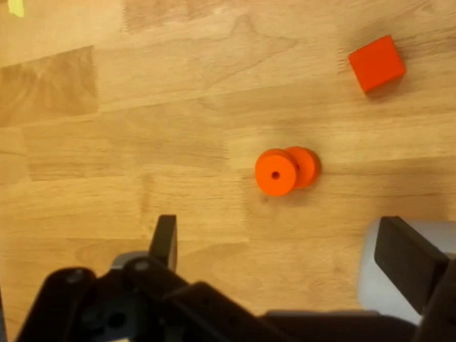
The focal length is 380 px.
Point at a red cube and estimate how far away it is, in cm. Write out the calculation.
Pixel: (376, 64)
Edge pixels: (368, 44), (386, 83)
Apparent size = √((386 - 368)² + (83 - 44)²) = 43 px
Real size ≈ 3.4 cm
Distance from the camera = focal length × real size / apparent size = 380 × 3.4 / 43 = 30.0 cm
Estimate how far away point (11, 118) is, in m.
0.501
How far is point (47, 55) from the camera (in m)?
0.461
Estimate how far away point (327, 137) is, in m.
0.342
